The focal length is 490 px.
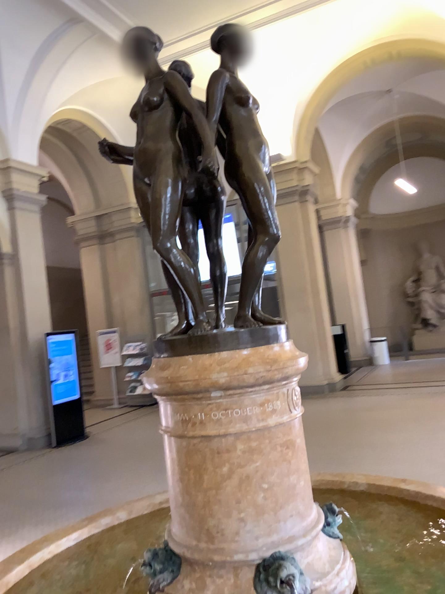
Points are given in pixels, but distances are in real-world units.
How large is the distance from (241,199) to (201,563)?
106 cm

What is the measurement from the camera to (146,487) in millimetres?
2473

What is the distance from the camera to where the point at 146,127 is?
1.50 m

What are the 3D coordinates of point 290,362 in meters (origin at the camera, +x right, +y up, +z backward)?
(0.19, -0.19, -1.44)

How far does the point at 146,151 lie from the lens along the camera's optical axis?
1491 mm

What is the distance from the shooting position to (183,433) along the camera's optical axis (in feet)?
4.66

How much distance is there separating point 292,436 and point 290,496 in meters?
0.17

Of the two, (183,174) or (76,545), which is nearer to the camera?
(183,174)

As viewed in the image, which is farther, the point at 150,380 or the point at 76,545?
the point at 76,545

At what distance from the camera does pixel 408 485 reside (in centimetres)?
207

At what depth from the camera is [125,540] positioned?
2.14 metres

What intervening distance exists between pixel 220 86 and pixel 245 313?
713 mm

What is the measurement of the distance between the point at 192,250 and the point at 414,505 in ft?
4.73

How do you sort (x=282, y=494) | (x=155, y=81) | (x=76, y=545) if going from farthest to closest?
(x=76, y=545)
(x=155, y=81)
(x=282, y=494)

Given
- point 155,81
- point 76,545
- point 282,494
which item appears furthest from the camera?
point 76,545

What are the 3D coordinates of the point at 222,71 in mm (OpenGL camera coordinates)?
(-3, 707, -1562)

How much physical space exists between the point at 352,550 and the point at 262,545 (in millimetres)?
638

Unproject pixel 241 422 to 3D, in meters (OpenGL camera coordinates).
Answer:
(0.05, -0.35, -1.38)

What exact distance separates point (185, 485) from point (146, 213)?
80 centimetres

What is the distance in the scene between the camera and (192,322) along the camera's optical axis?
148cm

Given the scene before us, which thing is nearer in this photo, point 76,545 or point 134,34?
point 134,34

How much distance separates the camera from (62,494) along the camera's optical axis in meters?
2.42

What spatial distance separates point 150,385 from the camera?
4.90 ft
